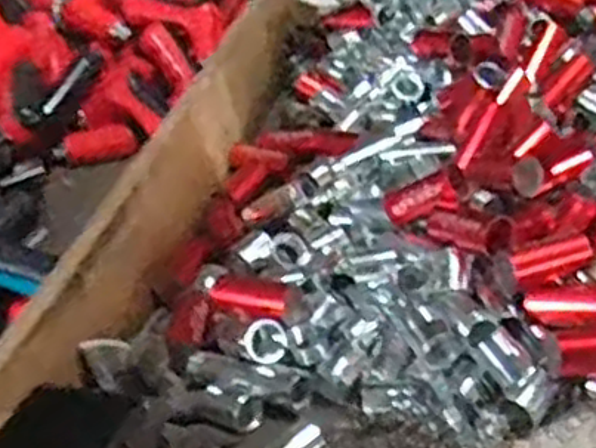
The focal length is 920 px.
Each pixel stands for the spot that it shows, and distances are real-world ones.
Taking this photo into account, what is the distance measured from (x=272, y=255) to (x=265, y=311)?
112mm

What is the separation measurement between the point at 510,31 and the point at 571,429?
1.410 feet

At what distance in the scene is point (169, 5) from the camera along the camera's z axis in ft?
3.618

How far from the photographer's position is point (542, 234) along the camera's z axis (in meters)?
0.685

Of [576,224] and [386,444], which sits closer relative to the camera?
[386,444]

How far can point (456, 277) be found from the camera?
645mm

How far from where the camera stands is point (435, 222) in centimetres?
66.7

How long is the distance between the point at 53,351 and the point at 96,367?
0.122 ft

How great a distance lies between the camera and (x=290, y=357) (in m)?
0.653

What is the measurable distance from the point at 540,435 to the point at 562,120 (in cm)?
35.5

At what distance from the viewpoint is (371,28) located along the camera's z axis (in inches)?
40.24

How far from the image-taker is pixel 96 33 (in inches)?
43.86

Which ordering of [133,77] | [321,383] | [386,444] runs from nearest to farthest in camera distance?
[386,444], [321,383], [133,77]

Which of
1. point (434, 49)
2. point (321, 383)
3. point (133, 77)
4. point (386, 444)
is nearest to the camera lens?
point (386, 444)

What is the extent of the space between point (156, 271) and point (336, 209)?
161 mm

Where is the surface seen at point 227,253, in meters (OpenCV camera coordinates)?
(-0.057, 0.025, 0.779)

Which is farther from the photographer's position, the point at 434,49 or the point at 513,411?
the point at 434,49

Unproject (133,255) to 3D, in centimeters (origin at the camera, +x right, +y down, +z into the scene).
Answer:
(-12.5, 2.5, 74.0)

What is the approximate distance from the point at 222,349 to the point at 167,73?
0.471 m

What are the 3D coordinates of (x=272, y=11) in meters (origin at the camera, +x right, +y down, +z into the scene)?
(-0.025, -0.231, 1.041)

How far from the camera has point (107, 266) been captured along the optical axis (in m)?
0.704

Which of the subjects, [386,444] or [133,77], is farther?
[133,77]

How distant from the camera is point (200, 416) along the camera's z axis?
2.078 ft
